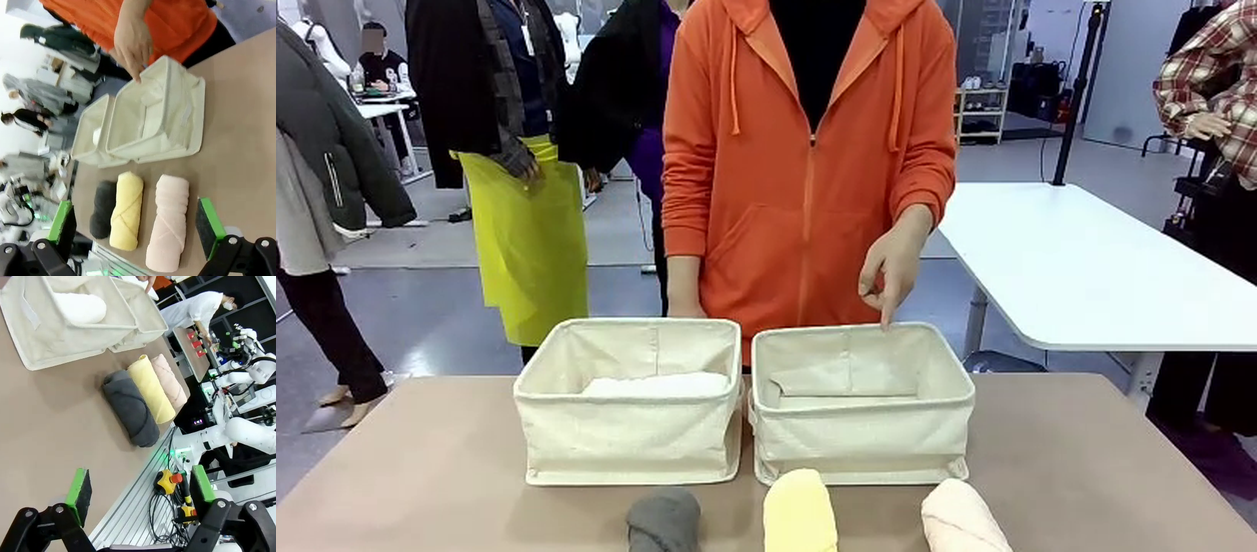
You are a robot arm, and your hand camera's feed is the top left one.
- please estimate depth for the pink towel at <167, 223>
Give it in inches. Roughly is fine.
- About 18 in.
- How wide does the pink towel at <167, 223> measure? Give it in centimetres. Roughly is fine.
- About 7 cm.
